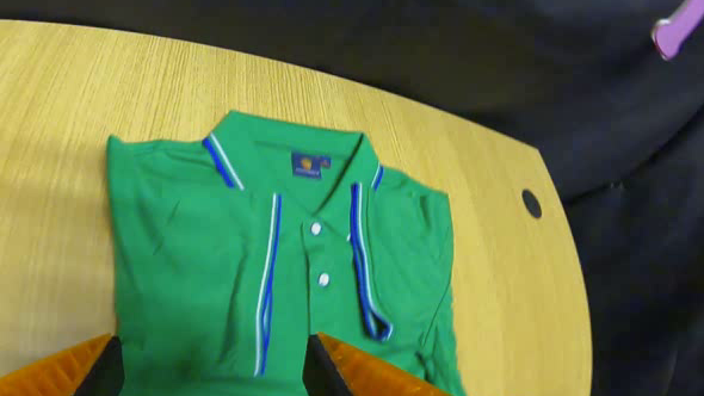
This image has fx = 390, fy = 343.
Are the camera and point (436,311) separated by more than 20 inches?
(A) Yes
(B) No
B
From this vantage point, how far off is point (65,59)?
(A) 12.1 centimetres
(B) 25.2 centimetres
B
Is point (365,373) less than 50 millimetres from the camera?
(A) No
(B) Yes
A
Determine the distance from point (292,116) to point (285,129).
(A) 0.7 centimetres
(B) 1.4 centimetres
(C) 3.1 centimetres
C
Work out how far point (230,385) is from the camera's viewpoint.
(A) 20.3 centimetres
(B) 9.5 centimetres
A
